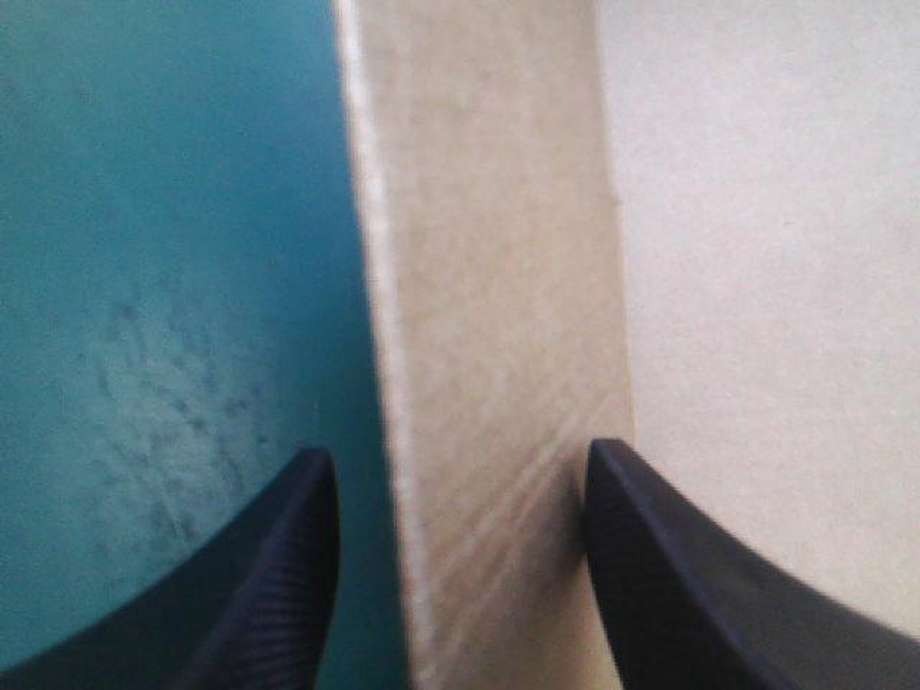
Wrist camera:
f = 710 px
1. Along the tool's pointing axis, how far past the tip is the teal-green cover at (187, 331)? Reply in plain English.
Approximately 7.0 centimeters.
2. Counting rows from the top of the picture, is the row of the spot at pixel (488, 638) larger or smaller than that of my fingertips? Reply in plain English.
The row number is larger for the spot at pixel (488, 638).
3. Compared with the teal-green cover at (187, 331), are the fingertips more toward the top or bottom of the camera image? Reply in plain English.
The fingertips are closer to the bottom edge than the teal-green cover at (187, 331).
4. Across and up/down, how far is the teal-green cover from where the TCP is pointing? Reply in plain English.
7.0 centimeters left and 0.1 centimeters up.
